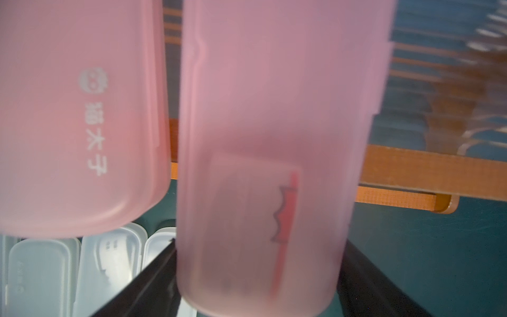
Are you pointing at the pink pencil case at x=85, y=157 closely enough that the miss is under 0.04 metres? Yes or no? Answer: no
